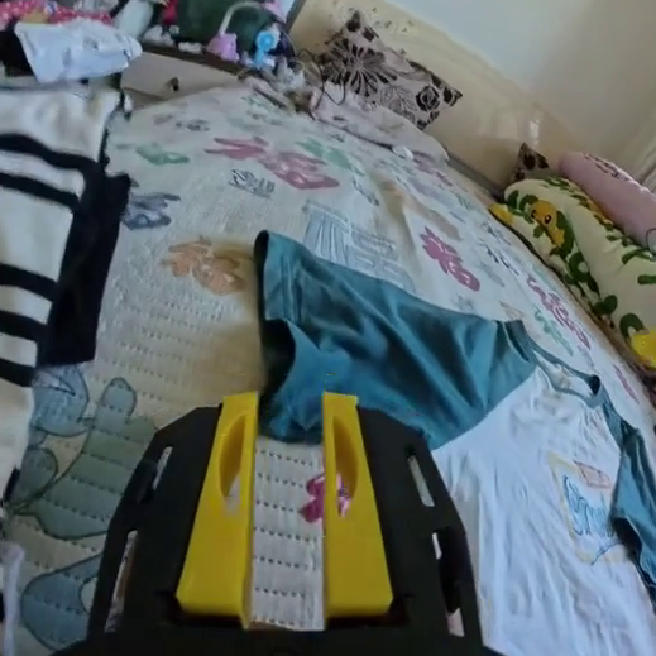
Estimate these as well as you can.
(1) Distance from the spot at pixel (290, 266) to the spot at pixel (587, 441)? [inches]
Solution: Measured in 3D, the distance from the spot at pixel (587, 441) to the spot at pixel (290, 266) is 21 in.
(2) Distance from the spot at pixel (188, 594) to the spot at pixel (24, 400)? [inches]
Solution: Measured in 3D, the distance from the spot at pixel (24, 400) to the spot at pixel (188, 594) is 6 in.
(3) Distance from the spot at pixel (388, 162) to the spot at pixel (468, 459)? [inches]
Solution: Measured in 3D, the distance from the spot at pixel (468, 459) to the spot at pixel (388, 162) is 48 in.
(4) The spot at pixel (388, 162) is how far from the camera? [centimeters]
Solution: In this image, the depth of the spot at pixel (388, 162) is roughly 128 cm.
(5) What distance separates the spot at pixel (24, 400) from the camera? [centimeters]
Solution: From the lens, the spot at pixel (24, 400) is about 13 cm away.
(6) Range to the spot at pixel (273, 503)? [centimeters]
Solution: Seen from the camera, the spot at pixel (273, 503) lies at a depth of 21 cm.
